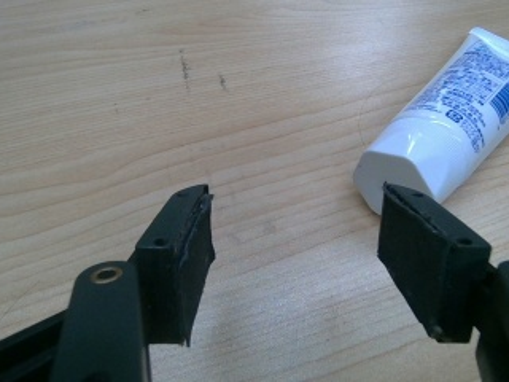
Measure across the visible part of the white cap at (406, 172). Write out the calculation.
Actual size ~ 4.5 cm
Edge pixels: (371, 208), (451, 128)
Size in the image = sqrt((451 - 371)**2 + (208 - 128)**2) = 113 px
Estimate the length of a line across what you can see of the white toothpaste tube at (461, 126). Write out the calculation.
Actual size ~ 4.1 cm
Edge pixels: (423, 88), (488, 154)
Size in the image = sqrt((488 - 423)**2 + (154 - 88)**2) = 93 px
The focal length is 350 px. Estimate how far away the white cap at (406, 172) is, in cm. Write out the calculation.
Distance from the camera = focal length * actual size / size in the image = 350 * 4.5 / 113 = 13.9 cm
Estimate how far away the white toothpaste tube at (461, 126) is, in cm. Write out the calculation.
Distance from the camera = focal length * actual size / size in the image = 350 * 4.1 / 93 = 15.4 cm
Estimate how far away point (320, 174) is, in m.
0.17
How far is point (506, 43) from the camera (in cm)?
21.3
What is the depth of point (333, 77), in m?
0.21
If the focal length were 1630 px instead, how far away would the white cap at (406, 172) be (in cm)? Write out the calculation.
Distance from the camera = focal length * actual size / size in the image = 1630 * 4.5 / 113 = 64.9 cm
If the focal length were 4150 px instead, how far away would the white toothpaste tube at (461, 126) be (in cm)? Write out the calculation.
Distance from the camera = focal length * actual size / size in the image = 4150 * 4.1 / 93 = 183.0 cm
